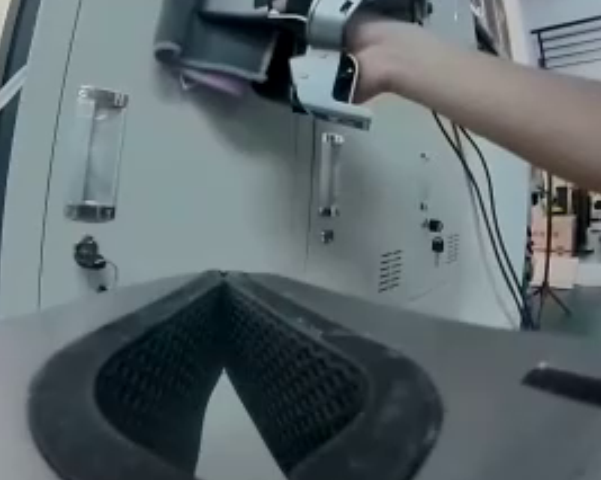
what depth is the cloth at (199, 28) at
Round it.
Around 25cm
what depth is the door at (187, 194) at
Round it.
Around 30cm
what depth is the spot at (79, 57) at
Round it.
Around 20cm
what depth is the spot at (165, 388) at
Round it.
Around 9cm
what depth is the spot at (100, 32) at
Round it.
Around 20cm
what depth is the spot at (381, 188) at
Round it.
Around 54cm
